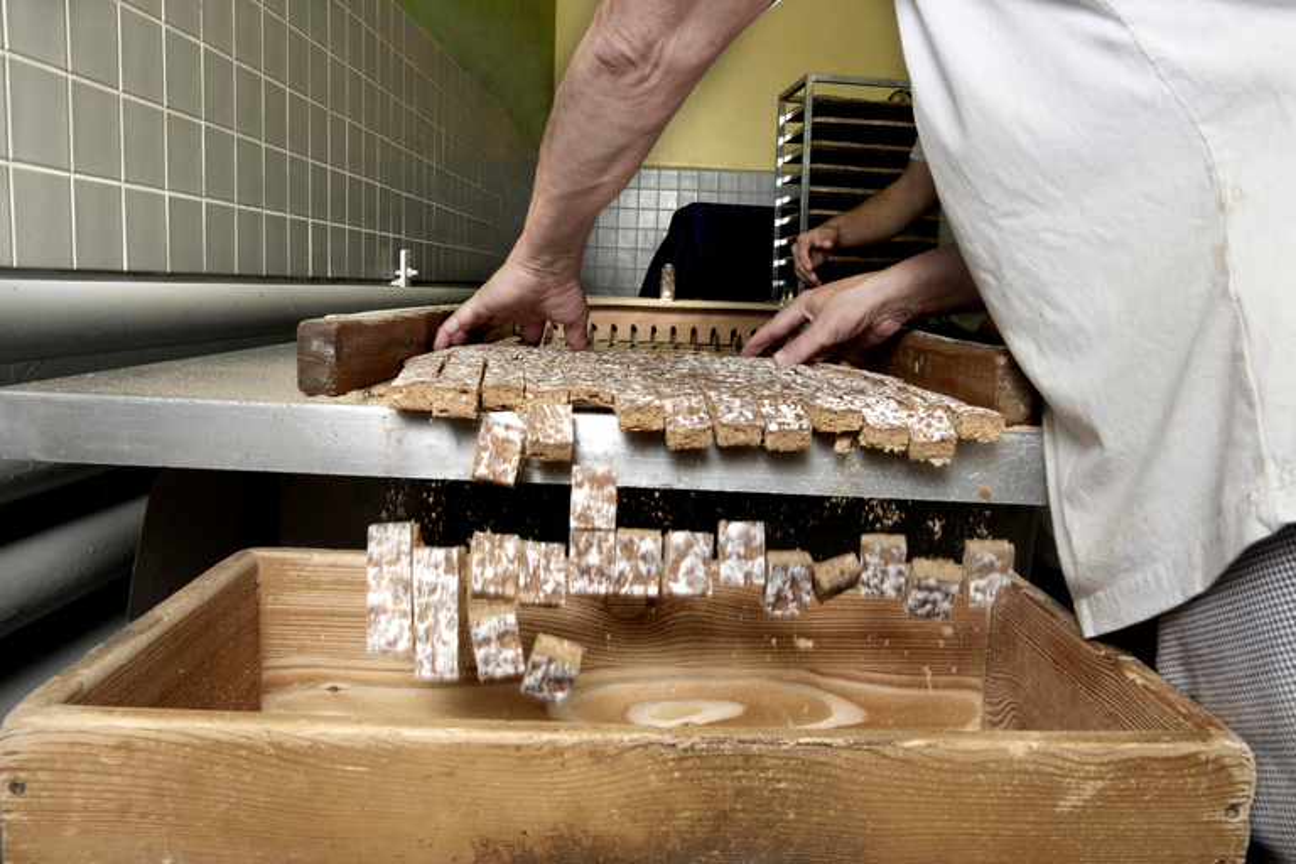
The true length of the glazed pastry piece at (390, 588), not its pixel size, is 90 millimeters.
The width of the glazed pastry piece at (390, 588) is 29 millimeters.
